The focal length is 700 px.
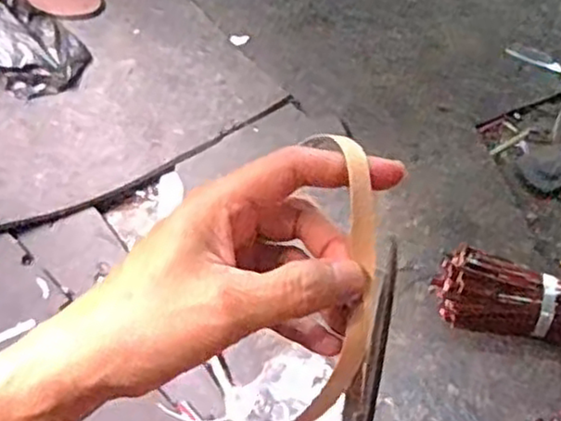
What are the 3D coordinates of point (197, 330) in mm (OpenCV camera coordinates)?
(-32, 47, 272)

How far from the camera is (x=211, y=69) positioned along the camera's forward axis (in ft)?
3.60

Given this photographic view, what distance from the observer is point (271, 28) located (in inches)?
46.07

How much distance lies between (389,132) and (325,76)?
0.15 metres

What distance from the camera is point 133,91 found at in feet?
3.59

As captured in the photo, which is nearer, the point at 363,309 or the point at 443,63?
the point at 363,309

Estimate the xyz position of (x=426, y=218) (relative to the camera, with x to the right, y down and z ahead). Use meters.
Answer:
(0.192, 0.010, 0.920)

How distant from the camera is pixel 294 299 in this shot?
275 mm

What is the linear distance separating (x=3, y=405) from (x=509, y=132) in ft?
3.04

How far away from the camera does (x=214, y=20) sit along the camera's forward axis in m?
1.18

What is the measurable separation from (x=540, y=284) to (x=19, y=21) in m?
0.86

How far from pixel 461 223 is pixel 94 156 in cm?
51.9

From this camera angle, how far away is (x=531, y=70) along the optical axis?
1.15 m

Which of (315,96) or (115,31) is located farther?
(115,31)

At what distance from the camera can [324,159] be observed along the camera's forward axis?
0.31 m

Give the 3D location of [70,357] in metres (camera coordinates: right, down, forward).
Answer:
(-0.083, 0.058, 0.276)

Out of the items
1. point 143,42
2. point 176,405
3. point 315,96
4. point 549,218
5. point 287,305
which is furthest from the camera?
point 143,42

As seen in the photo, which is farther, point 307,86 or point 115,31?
point 115,31

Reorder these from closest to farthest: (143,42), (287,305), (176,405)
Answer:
(287,305) → (176,405) → (143,42)

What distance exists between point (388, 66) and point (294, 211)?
850 mm

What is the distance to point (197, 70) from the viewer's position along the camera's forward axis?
3.601 feet

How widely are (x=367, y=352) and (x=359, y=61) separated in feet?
2.90

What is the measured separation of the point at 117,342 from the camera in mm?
273
